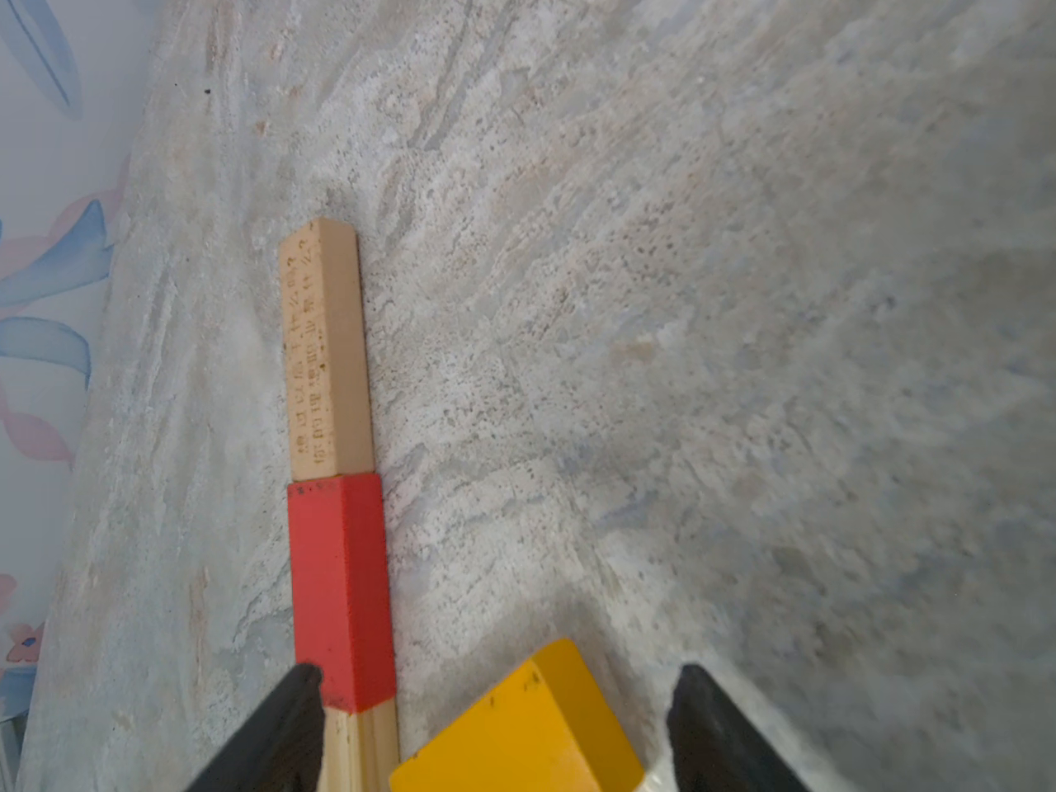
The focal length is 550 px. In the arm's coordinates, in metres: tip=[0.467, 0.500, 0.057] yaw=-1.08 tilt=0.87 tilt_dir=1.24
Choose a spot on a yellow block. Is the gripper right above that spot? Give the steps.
Yellow block: at (516, 768)
Going straight down, the gripper lands at: (604, 643)
Gap right in the image ~ -0.013 m
Gap up in the image ~ -0.022 m
Image right, in the arm's axes = (cos(yaw), sin(yaw)) = (cos(-1.08), sin(-1.08)) = (0.471, -0.882)
Image up, in the arm's axes = (-sin(yaw), cos(yaw)) = (0.882, 0.471)
Move = gap right * image right + gap up * image up = -0.013 * (0.471, -0.882) + (-0.022) * (0.882, 0.471) = (-0.026, 0.001) m
New position = tip + move = (0.467, 0.500) + (-0.026, 0.001) = (0.441, 0.501) m
Length of the move = sqrt((-0.026)**2 + 0.001**2) = 0.026 m
Lined up (within 0.02 m)? 0.026 >= 0.02, so no
